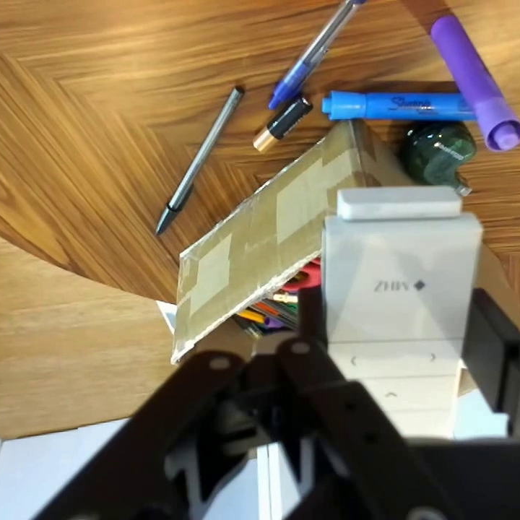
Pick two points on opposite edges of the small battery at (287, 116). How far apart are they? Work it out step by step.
Actual size: about 4.9 cm
Endpoints: (256, 148), (306, 99)
Apparent size = sqrt((306 - 256)^2 + (148 - 99)^2) = 70 px
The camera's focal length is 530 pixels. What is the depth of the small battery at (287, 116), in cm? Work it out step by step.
Distance = focal length * actual size / apparent size = 530 * 4.9 / 70 = 37.1 cm
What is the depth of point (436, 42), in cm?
31.6
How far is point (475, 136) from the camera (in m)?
0.385
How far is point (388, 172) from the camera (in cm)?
35.2
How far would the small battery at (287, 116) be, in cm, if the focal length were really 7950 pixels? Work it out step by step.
Distance = focal length * actual size / apparent size = 7950 * 4.9 / 70 = 556.5 cm
